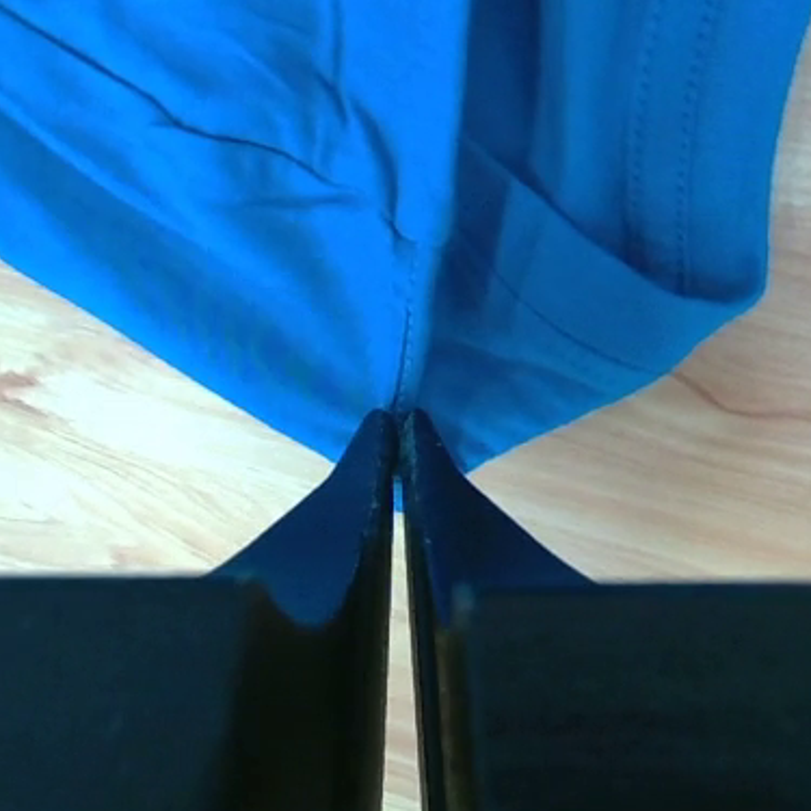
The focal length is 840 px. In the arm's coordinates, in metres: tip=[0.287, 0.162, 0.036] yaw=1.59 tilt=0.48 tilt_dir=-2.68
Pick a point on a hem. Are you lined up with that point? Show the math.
Hem: pixel (409, 373)
Spot straight below the gripper: (409, 412)
Gap right in the image ≈ 0.000 m
Gap up in the image ≈ 0.008 m
Image right, in the arm's axes = (cos(yaw), sin(yaw)) = (cos(1.59), sin(1.59)) = (-0.019, 1.000)
Image up, in the arm's axes = (-sin(yaw), cos(yaw)) = (-1.000, -0.019)
Move = gap right · image right + gap up · image up = 0.000 · (-0.019, 1.000) + 0.008 · (-1.000, -0.019) = (-0.008, 0.000) m
New position = tip + move = (0.287, 0.162) + (-0.008, 0.000) = (0.279, 0.162) m
Length of the move = √((-0.008)² + 0.000²) = 0.008 m
Lined up (within 0.02 m)? 0.008 < 0.02, so yes
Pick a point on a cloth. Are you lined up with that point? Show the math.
Cloth: pixel (264, 87)
Spot straight below the gripper: (409, 412)
Gap right in the image ≈ -0.027 m
Gap up in the image ≈ 0.058 m
Image right, in the arm's axes = (cos(yaw), sin(yaw)) = (cos(1.59), sin(1.59)) = (-0.019, 1.000)
Image up, in the arm's axes = (-sin(yaw), cos(yaw)) = (-1.000, -0.019)
Move = gap right · image right + gap up · image up = -0.027 · (-0.019, 1.000) + 0.058 · (-1.000, -0.019) = (-0.057, -0.028) m
New position = tip + move = (0.287, 0.162) + (-0.057, -0.028) = (0.230, 0.134) m
Length of the move = √((-0.057)² + (-0.028)²) = 0.064 m
Lined up (within 0.02 m)? 0.064 ≥ 0.02, so no
